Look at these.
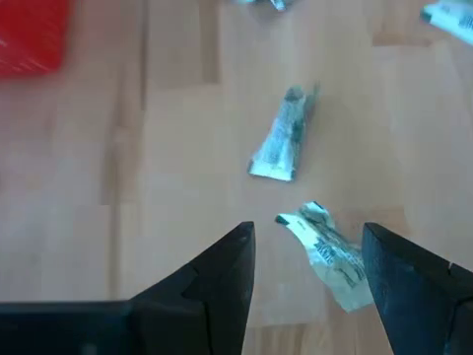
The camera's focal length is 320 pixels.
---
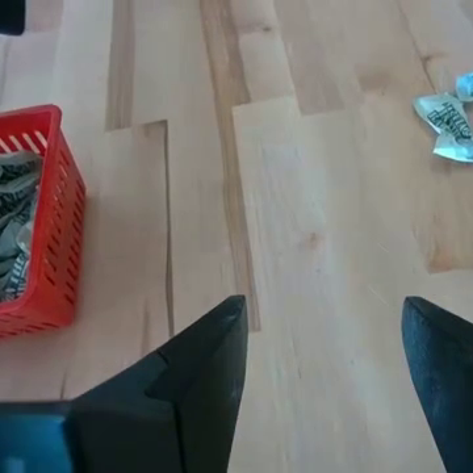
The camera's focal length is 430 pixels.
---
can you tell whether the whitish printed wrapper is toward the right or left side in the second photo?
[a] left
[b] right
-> b
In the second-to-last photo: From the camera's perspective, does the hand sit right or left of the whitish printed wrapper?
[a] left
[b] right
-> a
